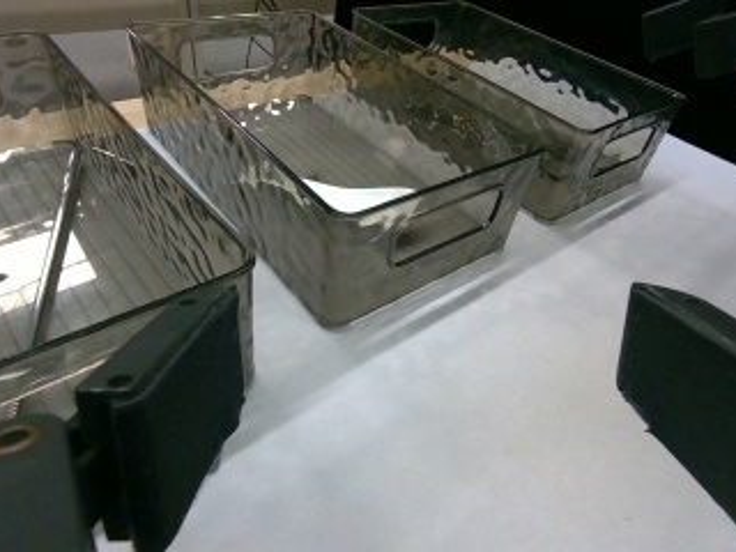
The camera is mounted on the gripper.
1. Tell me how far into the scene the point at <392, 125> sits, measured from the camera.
Its depth is about 394 mm.
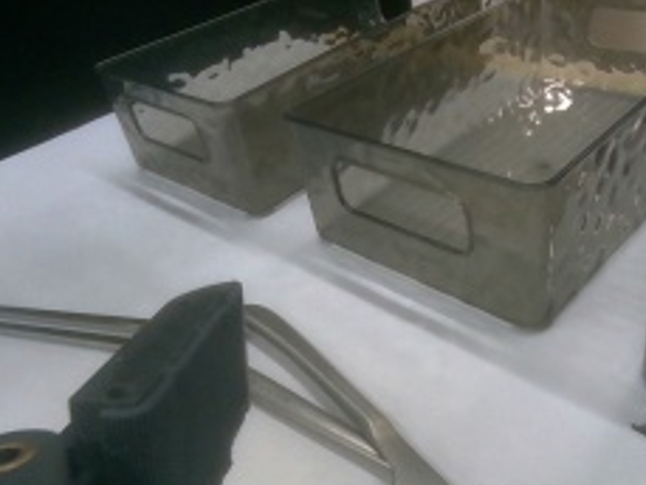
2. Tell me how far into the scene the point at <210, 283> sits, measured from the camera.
Its depth is about 347 mm.
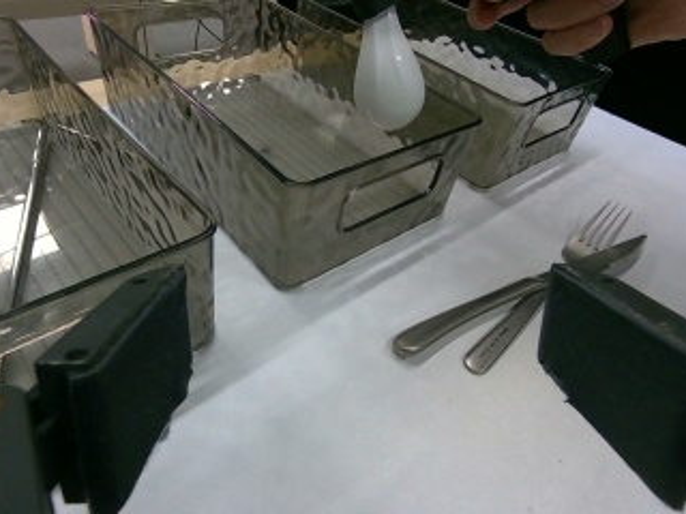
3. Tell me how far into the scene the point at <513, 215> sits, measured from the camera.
Its depth is about 361 mm.
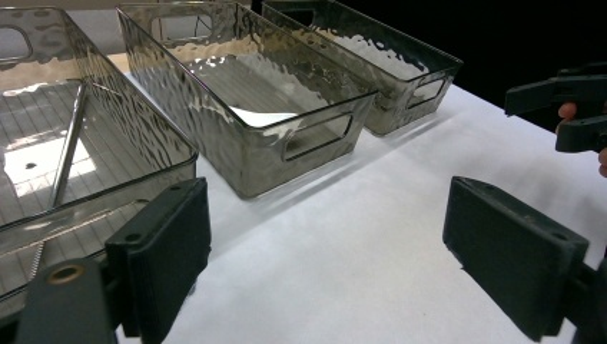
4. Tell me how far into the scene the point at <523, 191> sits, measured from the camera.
Its depth is about 357 mm.
